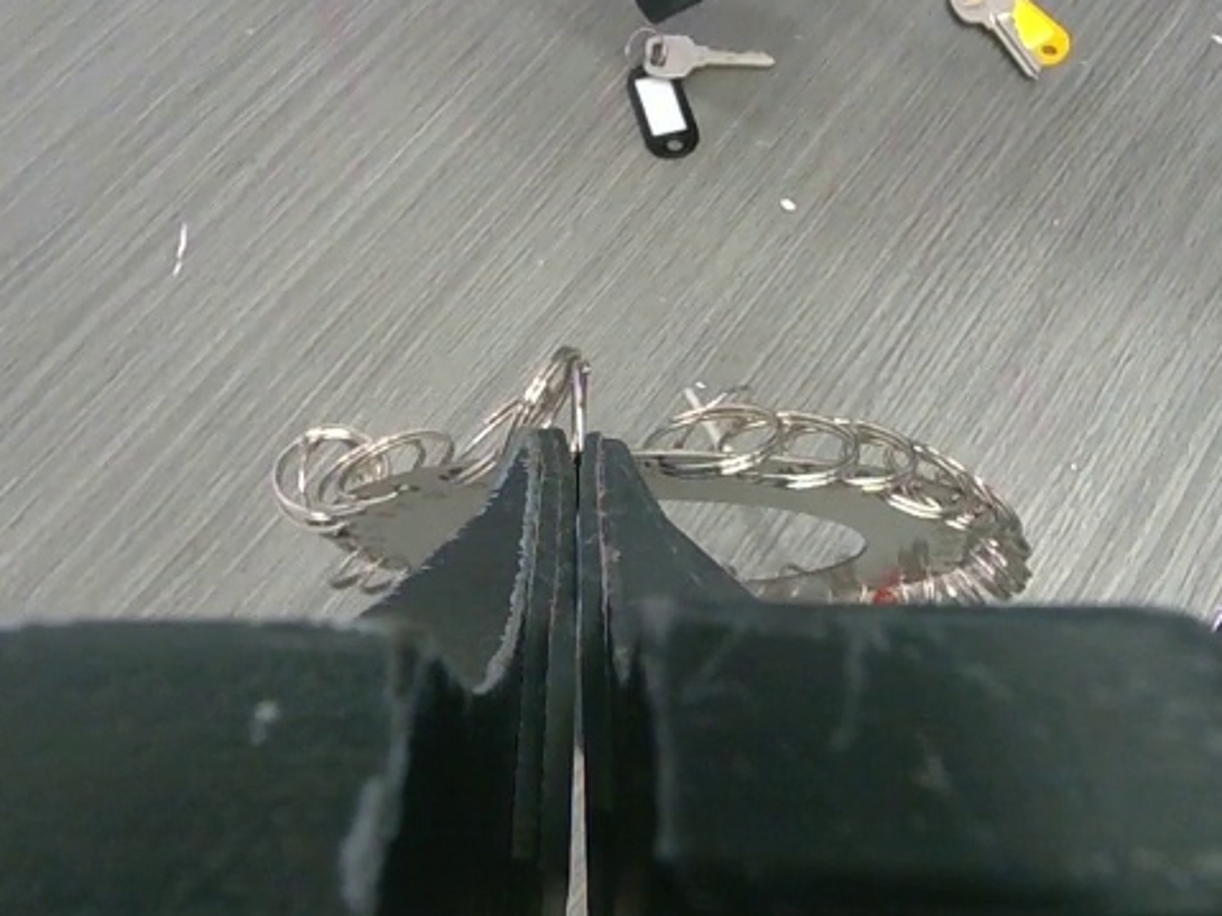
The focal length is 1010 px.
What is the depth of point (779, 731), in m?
0.03
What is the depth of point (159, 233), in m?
0.40
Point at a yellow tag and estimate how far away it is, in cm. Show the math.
Location: (1044, 39)
Edges: (1014, 12), (1066, 58)
Span in pixels = √((1066 - 1014)² + (58 - 12)²) = 69 px
Physical span ≈ 2.7 cm
Distance from the camera = focal length × physical span / span in pixels = 1010 × 2.7 / 69 = 39.5 cm
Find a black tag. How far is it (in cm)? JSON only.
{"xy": [664, 116], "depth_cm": 39.8}
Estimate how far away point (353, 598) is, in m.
0.33
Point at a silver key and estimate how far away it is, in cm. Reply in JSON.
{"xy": [677, 54], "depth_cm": 41.1}
